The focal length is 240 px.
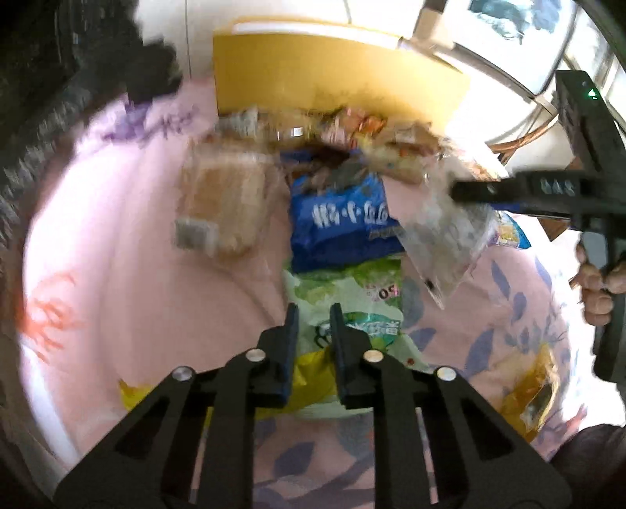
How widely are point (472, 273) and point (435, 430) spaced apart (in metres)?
0.193

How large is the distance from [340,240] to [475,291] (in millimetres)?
151

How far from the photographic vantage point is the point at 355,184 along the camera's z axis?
170mm

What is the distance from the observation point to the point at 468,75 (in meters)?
0.202

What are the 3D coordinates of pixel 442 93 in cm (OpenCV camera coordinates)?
(17.1, -20.6, 23.4)

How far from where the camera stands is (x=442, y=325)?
16.8cm

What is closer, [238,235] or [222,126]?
[238,235]

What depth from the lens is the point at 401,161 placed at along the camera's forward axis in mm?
227

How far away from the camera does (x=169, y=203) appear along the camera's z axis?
0.620 feet

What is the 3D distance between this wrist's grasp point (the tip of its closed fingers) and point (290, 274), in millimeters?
35

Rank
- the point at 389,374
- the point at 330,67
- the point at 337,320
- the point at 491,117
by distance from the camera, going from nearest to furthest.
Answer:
the point at 389,374 < the point at 337,320 < the point at 330,67 < the point at 491,117

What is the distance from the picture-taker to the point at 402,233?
0.159 m

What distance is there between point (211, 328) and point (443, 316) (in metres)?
0.177

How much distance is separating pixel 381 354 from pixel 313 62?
26.3cm

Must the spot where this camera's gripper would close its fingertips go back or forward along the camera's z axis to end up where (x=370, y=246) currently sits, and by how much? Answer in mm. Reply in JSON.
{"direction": "forward", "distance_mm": 24}

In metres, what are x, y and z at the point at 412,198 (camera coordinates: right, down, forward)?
(0.105, -0.054, 0.233)

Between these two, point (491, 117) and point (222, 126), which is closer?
point (222, 126)

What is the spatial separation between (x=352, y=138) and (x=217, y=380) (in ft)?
0.716

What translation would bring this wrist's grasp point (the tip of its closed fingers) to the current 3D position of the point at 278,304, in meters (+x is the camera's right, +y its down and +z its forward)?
(-0.023, 0.003, 0.030)

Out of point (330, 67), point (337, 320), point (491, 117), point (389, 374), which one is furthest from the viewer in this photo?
point (491, 117)

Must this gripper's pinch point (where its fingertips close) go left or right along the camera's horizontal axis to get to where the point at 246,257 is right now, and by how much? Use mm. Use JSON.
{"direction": "left", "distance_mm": 49}

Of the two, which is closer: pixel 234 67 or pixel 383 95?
pixel 234 67

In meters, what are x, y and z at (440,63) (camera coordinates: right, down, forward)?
(0.153, -0.224, 0.192)

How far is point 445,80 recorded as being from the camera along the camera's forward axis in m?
0.213

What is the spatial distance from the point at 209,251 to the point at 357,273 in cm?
9.7

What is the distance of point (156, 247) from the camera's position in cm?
16.6

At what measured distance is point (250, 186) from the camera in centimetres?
15.4
